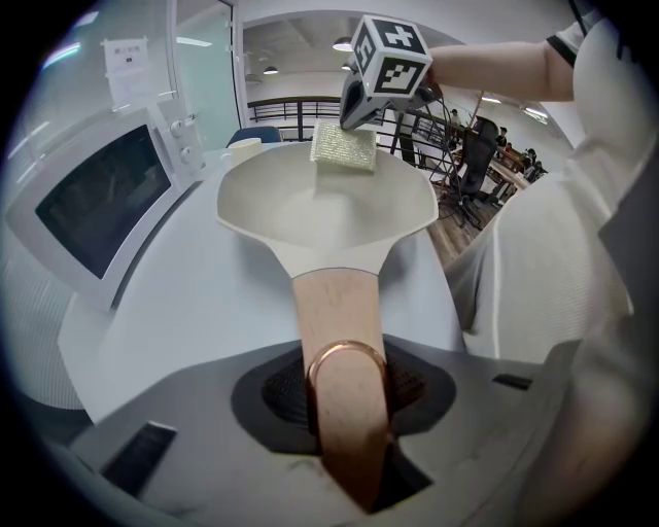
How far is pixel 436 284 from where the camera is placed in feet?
0.691

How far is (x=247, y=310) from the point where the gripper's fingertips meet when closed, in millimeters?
132

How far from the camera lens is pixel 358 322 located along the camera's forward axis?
86 millimetres

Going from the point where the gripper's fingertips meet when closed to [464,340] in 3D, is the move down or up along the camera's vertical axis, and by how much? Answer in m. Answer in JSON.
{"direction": "down", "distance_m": 0.056}

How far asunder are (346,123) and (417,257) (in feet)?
0.860

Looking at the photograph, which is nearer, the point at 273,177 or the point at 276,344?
the point at 276,344

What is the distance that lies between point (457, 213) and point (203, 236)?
235.3cm

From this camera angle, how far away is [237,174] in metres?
0.209

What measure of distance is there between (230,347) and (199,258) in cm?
15.9

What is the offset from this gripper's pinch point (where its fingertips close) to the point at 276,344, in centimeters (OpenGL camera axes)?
(-7.6, -4.0, -4.0)

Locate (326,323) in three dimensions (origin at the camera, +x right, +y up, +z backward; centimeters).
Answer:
(-0.7, -3.8, -8.6)

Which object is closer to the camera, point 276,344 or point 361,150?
point 276,344

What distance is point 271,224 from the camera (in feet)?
0.795

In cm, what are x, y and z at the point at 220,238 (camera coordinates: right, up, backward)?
(-20.6, 3.7, -23.1)

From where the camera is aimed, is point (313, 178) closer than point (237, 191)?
No

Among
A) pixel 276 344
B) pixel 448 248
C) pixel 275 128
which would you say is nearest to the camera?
pixel 276 344

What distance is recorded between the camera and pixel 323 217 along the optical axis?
0.263 metres

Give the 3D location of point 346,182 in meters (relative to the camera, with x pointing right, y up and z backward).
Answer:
(0.016, 0.158, -0.298)

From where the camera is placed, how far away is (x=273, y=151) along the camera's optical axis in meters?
0.250

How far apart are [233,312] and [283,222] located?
0.522 ft

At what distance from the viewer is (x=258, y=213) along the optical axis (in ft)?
0.784

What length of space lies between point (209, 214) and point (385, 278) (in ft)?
1.207

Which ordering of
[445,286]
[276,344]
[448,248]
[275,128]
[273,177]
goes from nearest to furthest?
[276,344] → [445,286] → [273,177] → [275,128] → [448,248]

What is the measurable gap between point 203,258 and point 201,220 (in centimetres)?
11.7

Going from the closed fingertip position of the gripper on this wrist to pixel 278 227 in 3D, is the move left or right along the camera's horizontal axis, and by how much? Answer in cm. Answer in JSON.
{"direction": "left", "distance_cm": 10.7}

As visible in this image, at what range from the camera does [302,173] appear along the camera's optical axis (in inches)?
11.55

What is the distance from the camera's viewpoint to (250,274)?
0.197m
